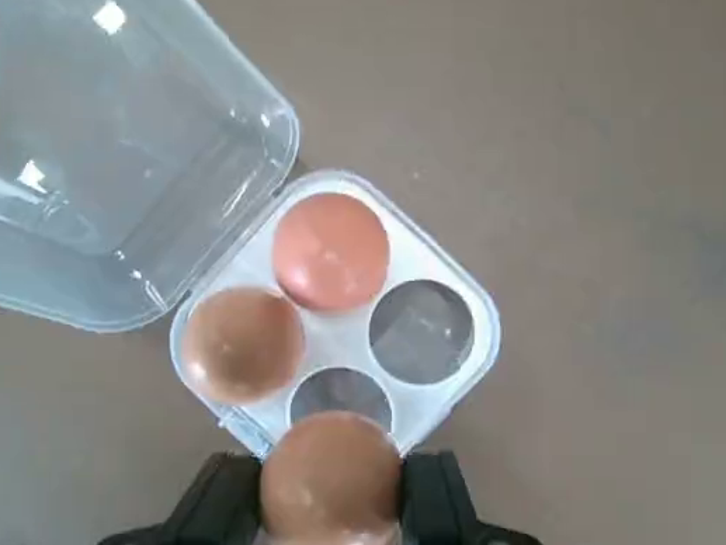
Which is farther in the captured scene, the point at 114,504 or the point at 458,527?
the point at 114,504

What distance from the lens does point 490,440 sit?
0.239 metres

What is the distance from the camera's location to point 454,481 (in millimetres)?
121

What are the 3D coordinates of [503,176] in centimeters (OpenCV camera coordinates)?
(6.0, -4.1, 23.4)

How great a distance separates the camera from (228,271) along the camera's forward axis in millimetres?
208

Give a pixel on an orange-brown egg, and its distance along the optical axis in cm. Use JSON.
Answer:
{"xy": [330, 478], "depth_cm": 12.2}

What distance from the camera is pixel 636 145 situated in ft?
0.764

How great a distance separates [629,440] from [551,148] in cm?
13.4

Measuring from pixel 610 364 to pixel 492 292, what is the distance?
62 mm

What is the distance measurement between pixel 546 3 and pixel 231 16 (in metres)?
0.132

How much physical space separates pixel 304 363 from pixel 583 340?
0.123 m

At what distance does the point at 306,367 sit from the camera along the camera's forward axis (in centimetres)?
21.0

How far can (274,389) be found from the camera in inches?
7.45

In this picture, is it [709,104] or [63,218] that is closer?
[63,218]

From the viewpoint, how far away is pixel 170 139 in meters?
0.190

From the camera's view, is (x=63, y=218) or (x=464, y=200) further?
(x=464, y=200)

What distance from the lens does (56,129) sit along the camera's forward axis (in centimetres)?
15.7

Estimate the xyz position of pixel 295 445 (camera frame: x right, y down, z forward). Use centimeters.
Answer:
(-1.6, 4.2, 12.9)
